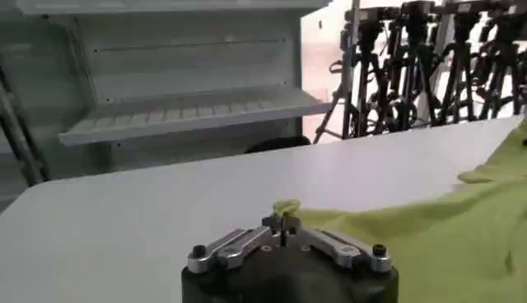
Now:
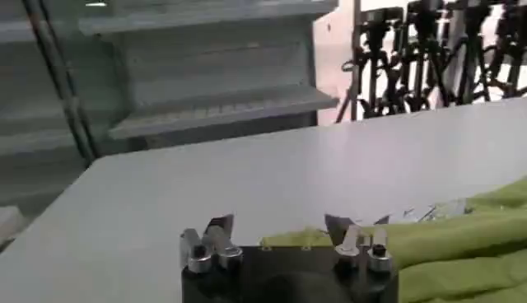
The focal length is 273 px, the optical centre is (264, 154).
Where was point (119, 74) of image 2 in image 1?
[76, 65]
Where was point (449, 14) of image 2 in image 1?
[437, 18]
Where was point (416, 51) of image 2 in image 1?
[406, 55]
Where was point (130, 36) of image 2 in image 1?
[89, 21]
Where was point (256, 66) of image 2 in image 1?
[237, 63]
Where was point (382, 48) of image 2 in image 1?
[373, 51]
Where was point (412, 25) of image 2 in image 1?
[404, 28]
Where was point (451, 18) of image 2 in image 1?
[439, 23]
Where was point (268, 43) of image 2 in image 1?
[251, 38]
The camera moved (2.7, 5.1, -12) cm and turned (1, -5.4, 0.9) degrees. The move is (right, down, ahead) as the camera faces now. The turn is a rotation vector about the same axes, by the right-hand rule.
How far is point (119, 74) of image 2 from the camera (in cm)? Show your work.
Match in image 1: (76, 65)
Lens distortion: small
Without the rotation = (76, 65) rotated by (-1, 5.4, -0.9) degrees = (111, 78)
Shift in x = 111 - 119 = -8 px, too small to triangulate
Depth: about 122.5 cm
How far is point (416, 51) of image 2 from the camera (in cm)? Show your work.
Match in image 1: (406, 55)
Lens distortion: small
Without the rotation = (406, 55) rotated by (-1, 5.4, -0.9) degrees = (438, 52)
Shift in x = 438 - 416 = 22 px
Pixels from centre = 438 - 264 = 174 px
Depth = (focal length * move right - pixels from centre * move ahead) / shift = (273 * 2.7 - 174 * (-12)) / 22 = (737.1 - (-2088)) / 22 = 2825.1 / 22 = 128.4 cm
